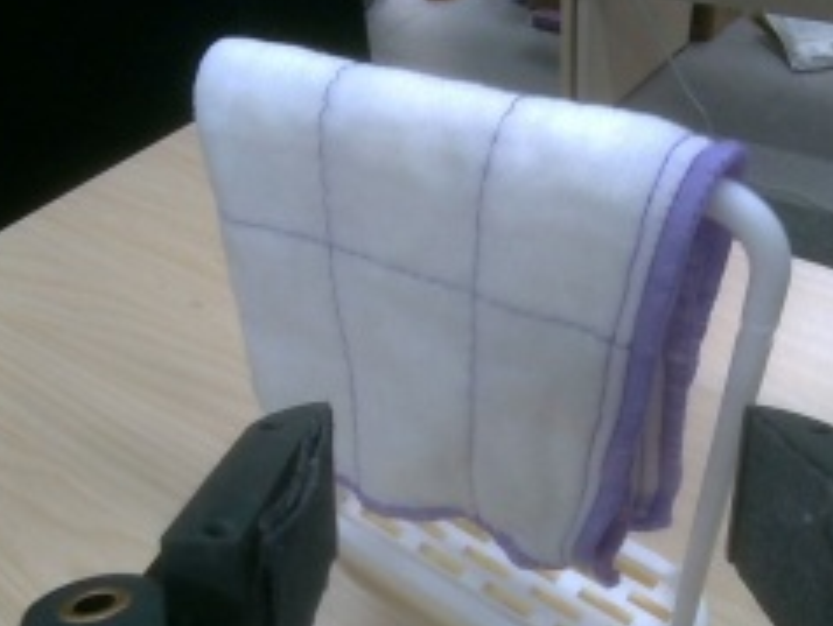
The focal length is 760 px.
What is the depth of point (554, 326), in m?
0.165
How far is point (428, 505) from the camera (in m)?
0.227
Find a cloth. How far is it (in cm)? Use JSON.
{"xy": [477, 253], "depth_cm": 16.7}
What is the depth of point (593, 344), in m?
0.162
